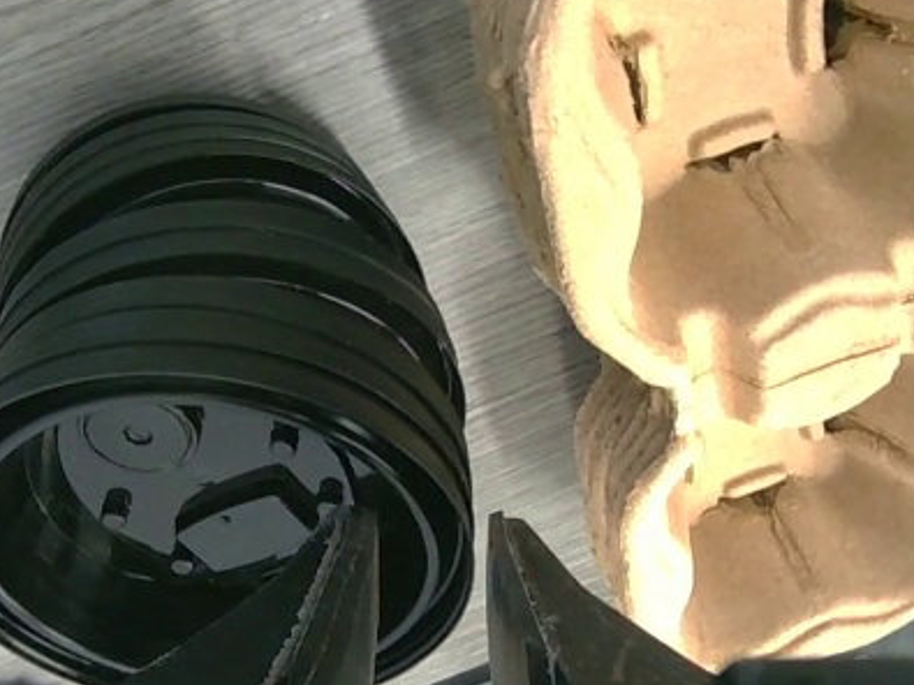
How far ahead along the tool axis is the tan two-cup pulp carrier from the TCP? Measure in centimeters. -> 9.9 centimeters from the fingertips.
Can you confirm the tan two-cup pulp carrier lies to the right of the end effector? -> yep
